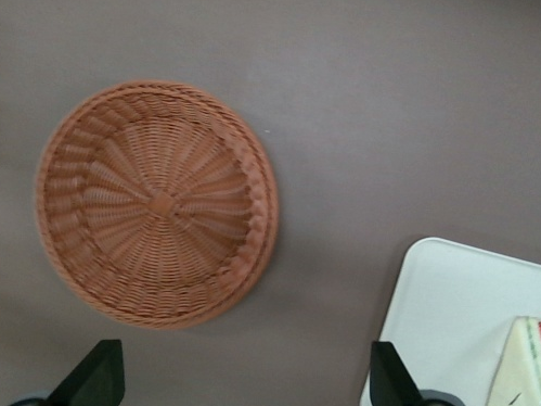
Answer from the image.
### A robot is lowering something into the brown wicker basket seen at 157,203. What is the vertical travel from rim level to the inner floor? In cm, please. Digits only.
4.4

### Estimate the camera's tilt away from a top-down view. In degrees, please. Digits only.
8

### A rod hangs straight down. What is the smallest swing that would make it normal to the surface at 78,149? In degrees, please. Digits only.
55

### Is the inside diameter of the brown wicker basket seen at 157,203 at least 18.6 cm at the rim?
yes

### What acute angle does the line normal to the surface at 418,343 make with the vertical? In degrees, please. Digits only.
1

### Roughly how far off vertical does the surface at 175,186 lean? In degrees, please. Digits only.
88

